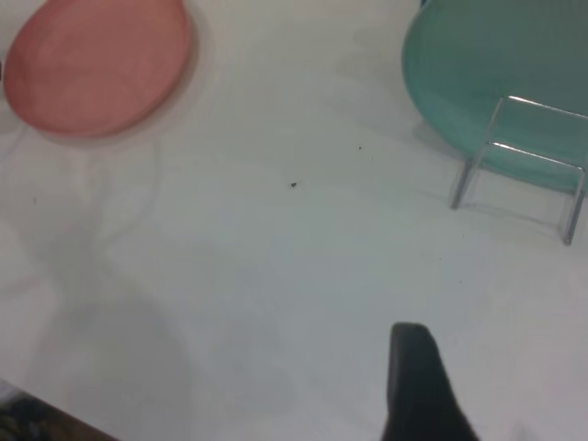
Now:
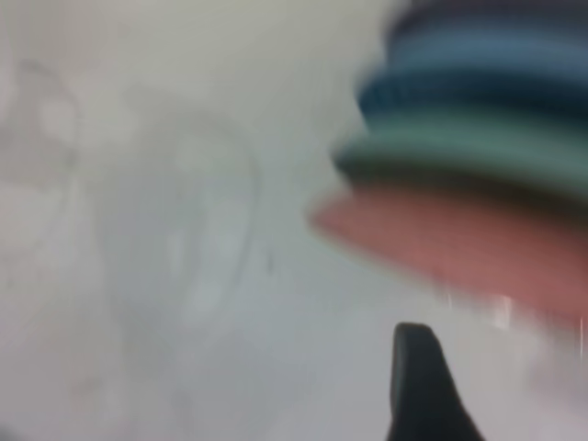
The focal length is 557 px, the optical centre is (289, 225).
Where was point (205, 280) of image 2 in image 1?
[226, 207]
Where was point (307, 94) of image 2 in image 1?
[333, 62]
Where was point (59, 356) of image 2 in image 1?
[51, 280]
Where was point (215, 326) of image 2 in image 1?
[234, 246]
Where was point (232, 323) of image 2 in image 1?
[252, 243]
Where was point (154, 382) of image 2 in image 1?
[162, 300]
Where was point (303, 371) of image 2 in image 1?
[322, 282]
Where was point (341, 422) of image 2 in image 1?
[358, 324]
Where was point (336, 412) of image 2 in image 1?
[354, 316]
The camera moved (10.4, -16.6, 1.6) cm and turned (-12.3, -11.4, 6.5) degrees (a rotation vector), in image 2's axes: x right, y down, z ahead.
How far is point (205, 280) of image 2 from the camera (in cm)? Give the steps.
Same point in image 1: (226, 207)
Lens distortion: small
Corrected for the turn = (226, 207) rotated by (12.3, 11.4, -6.5) degrees = (329, 86)
Parallax in y = 86 - 280 = -194 px
Pixels from centre = 86 - 225 = -139 px
Depth = (focal length × move down - pixels from centre × move ahead) / parallax = (557 × (-16.6) - (-139) × 1.6) / (-194) = (-9246.2 - (-222.4)) / (-194) = -9023.8 / (-194) = 46.5 cm
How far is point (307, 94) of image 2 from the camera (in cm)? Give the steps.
Same point in image 1: (333, 62)
Lens distortion: small
Corrected for the turn = (333, 62) rotated by (12.3, 11.4, -6.5) degrees = (429, -99)
Parallax in y = -99 - 94 = -193 px
Pixels from centre = -99 - 225 = -324 px
Depth = (focal length × move down - pixels from centre × move ahead) / parallax = (557 × (-16.6) - (-324) × 1.6) / (-193) = (-9246.2 - (-518.4)) / (-193) = -8727.8 / (-193) = 45.2 cm
